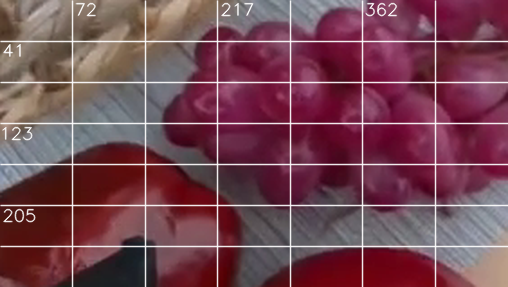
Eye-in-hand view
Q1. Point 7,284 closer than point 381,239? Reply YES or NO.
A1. YES

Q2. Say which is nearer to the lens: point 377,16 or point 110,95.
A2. point 377,16

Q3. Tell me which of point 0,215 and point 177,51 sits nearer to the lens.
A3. point 0,215

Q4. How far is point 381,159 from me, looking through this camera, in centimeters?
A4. 15.1 centimeters

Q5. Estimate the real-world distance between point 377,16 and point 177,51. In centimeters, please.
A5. 8.0 centimeters

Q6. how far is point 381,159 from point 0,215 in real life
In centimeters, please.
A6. 9.6 centimeters

